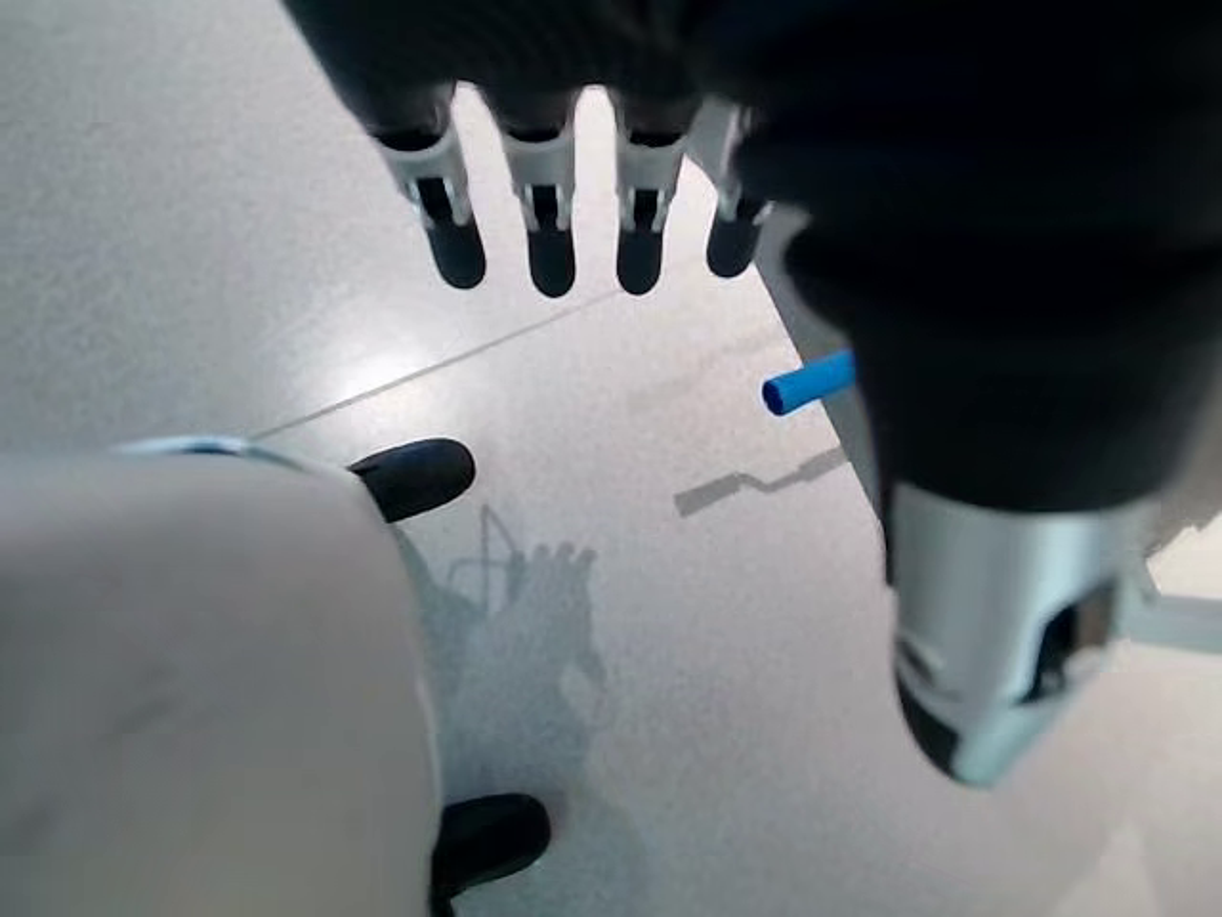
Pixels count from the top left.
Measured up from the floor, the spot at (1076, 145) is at 588 millimeters.
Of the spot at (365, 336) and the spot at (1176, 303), the spot at (365, 336) is lower.
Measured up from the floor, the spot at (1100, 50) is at 592 millimeters.
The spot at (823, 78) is 577 millimeters above the floor.
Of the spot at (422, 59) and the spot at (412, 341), the spot at (412, 341) is lower.
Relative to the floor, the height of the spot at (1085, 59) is 591 millimeters.
